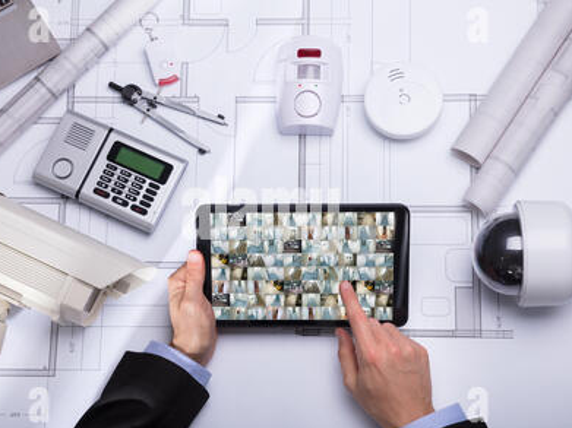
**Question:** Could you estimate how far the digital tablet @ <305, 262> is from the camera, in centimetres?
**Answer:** The depth is 116.3 centimetres.

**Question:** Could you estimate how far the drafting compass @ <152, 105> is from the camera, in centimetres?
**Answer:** The depth is 122.5 centimetres.

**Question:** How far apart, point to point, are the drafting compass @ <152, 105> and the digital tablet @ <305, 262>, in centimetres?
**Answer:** They're about 27.6 centimetres apart.

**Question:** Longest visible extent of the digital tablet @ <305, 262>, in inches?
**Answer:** It's 9.4 inches long.

